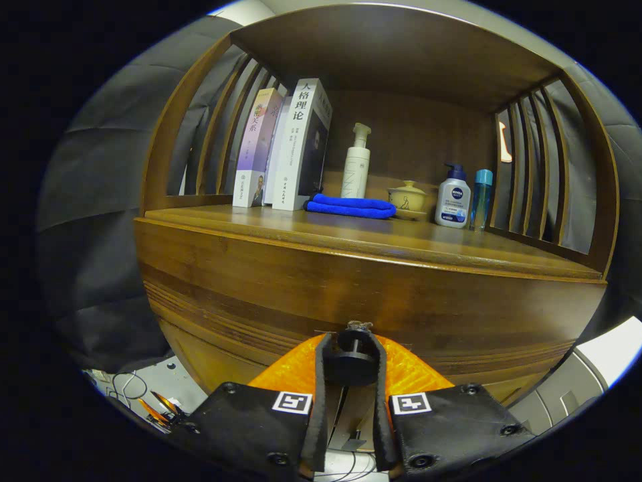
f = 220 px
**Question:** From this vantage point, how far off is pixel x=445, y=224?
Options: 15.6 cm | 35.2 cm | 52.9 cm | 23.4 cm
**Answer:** 35.2 cm

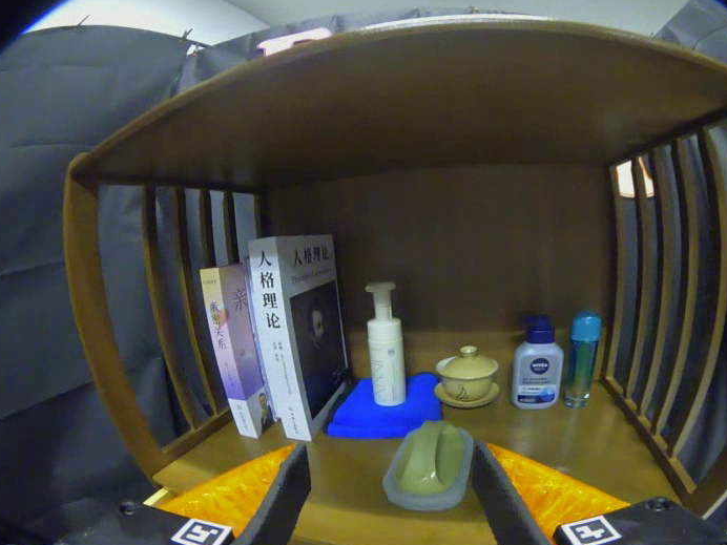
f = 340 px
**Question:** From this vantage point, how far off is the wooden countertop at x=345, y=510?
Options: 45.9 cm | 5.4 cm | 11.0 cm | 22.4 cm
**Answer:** 22.4 cm

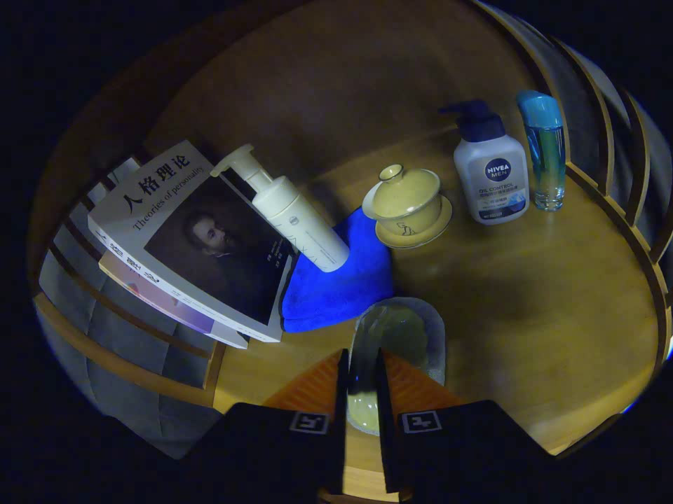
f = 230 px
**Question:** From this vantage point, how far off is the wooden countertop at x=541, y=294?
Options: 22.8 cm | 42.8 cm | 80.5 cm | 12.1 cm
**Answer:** 12.1 cm

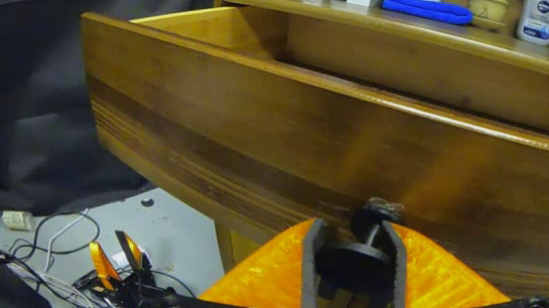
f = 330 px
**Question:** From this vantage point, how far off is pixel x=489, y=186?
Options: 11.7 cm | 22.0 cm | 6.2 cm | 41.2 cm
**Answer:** 11.7 cm

